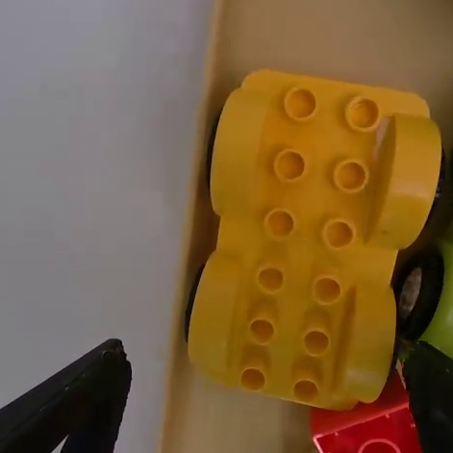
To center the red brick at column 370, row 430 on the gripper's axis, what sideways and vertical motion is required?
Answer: right by 3.3 cm / down by 3.4 cm
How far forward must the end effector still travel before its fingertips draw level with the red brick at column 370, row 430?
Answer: 0.5 cm
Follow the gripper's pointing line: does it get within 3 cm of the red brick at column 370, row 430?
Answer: no
